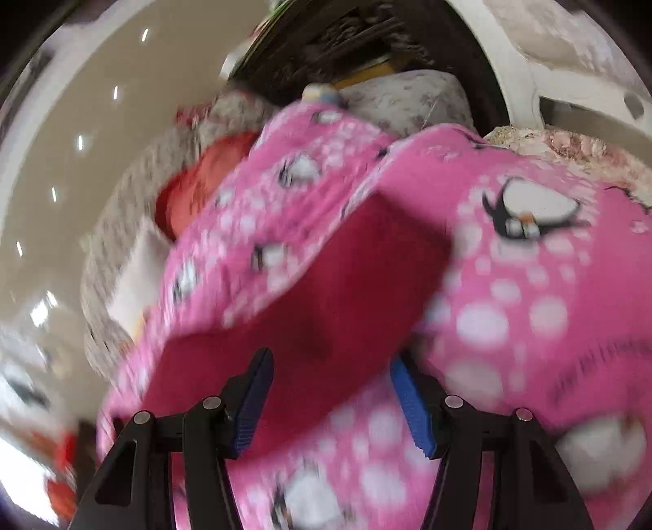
Tell me the distance from the camera to the surface at x=322, y=136. A rough figure will do.
=> 11 in.
Can you tell how far the surface at x=416, y=464 is from the camera? A rough figure will do.
=> 3 in.
From where the camera sits, does the surface at x=542, y=331 lie nearer than the surface at x=459, y=482? Write 1 for yes and 0 for no.
=> 0
What's the as-the-crow-flies distance from the surface at x=416, y=464 to the surface at x=322, y=136? A rough figure will do.
=> 14 in.
